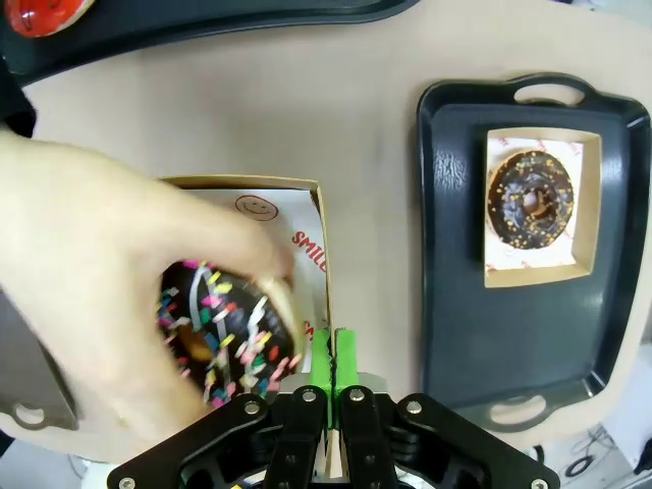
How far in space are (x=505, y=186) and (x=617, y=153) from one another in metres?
0.179

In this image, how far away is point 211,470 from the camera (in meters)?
0.082

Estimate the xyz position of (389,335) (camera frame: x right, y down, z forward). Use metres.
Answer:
(0.066, 0.088, 0.384)

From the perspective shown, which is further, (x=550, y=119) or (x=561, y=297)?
(x=561, y=297)

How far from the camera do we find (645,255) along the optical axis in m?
0.354

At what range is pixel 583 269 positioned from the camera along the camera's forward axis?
1.059 ft

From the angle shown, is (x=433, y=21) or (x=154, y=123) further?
(x=154, y=123)

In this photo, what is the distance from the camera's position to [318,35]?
288 mm

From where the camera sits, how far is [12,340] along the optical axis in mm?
397

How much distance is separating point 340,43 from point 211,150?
0.500 feet

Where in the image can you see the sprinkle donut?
(229, 341)

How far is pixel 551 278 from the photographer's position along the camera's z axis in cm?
32.3

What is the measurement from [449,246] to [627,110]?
26.3cm

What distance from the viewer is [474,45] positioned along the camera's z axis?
287 mm

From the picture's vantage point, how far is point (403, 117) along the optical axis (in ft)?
1.022

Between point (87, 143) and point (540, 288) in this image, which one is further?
point (540, 288)

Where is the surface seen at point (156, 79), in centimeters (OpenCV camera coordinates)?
(-16.2, -16.4, 29.8)

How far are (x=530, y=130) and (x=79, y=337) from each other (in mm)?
340
